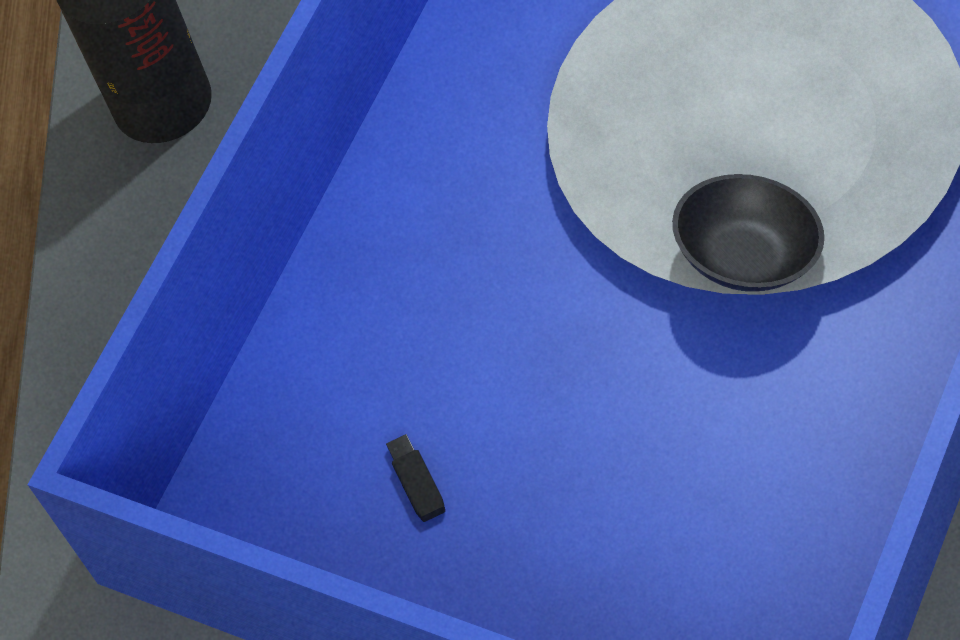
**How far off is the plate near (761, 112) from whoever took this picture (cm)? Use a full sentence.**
From the lens, the plate near (761, 112) is about 129 centimeters away.

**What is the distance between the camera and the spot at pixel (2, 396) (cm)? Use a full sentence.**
In camera coordinates, the spot at pixel (2, 396) has a depth of 214 centimeters.

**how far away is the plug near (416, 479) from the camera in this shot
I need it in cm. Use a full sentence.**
The camera depth at the plug near (416, 479) is 120 centimeters.

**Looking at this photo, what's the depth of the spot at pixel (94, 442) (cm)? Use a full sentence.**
The z-distance from the camera to the spot at pixel (94, 442) is 114 centimeters.

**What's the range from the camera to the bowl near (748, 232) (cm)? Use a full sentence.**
The camera depth at the bowl near (748, 232) is 124 centimeters.

